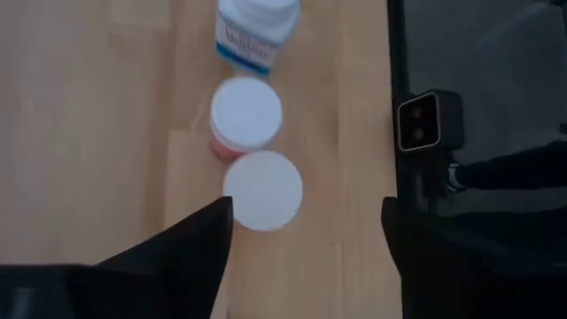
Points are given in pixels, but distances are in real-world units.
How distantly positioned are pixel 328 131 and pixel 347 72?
61mm

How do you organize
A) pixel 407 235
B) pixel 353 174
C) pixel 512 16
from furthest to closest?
pixel 512 16
pixel 353 174
pixel 407 235

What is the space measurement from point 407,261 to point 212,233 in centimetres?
6.0

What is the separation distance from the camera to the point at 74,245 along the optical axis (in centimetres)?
19.0

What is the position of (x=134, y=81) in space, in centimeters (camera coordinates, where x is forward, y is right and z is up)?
(21.3, -11.3, 6.0)

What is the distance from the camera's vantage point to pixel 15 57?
0.195 meters

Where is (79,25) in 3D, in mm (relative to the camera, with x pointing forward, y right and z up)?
(208, -151, 100)

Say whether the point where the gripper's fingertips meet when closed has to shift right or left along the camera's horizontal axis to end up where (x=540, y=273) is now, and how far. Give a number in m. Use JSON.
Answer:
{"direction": "right", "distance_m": 0.038}

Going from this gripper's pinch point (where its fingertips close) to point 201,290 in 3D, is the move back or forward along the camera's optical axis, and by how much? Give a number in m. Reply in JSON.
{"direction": "back", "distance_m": 0.034}

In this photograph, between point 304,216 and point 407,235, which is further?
point 304,216

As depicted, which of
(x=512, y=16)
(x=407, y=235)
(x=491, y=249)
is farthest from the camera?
(x=512, y=16)

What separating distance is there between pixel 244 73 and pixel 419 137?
0.155 metres

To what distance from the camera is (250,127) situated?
0.500 feet

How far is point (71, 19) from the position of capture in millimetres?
207

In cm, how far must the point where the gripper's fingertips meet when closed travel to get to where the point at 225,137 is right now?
6.8

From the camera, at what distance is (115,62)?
0.211m

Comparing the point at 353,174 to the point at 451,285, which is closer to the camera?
the point at 451,285

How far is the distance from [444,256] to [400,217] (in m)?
0.021

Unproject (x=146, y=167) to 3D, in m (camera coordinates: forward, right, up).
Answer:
(0.208, -0.101, -0.004)

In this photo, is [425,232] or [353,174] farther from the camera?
[353,174]

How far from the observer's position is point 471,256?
6.3 centimetres

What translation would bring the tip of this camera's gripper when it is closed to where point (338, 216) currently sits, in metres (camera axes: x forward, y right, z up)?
(0.134, 0.035, -0.027)

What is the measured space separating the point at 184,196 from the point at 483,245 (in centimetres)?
18.9

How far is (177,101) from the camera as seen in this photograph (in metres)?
0.220

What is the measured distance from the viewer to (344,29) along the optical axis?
27.0 cm

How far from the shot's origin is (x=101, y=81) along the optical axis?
8.15 inches
